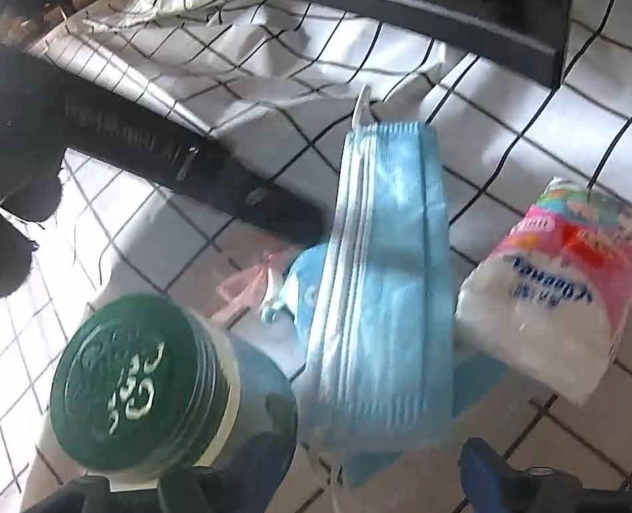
- Give me the direct distance from the surface at x=140, y=233 to the surface at x=472, y=38. Answer in a sentence.
- The distance separating the surface at x=140, y=233 and the surface at x=472, y=38 is roughly 188 mm.
- Give me the direct distance from the surface at x=24, y=328 to the surface at x=408, y=89. Answer in a sentence.
- The distance separating the surface at x=24, y=328 and the surface at x=408, y=89 is roughly 289 mm.
- Give me the direct distance from the surface at x=420, y=464 to the surface at x=363, y=100. Answer in a sentence.
- The distance separating the surface at x=420, y=464 and the surface at x=363, y=100 is roughly 192 mm.
- What's the depth of the surface at x=363, y=100 in this frame? Answer in a sentence.
- The surface at x=363, y=100 sits 264 mm from the camera.
- So is the surface at x=420, y=464 further from the camera than 100 mm, would you say? True or false?
- true
